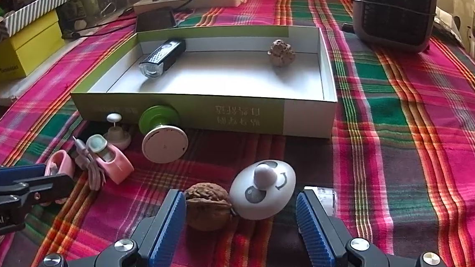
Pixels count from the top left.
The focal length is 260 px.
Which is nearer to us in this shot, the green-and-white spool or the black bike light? green-and-white spool
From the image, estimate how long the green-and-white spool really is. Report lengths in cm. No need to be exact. 4
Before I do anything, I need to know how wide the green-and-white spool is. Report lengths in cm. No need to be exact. 3
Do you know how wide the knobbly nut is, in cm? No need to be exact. 3
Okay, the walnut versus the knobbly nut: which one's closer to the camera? walnut
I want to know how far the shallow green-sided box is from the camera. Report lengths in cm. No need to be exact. 18
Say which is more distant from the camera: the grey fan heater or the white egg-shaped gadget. grey fan heater
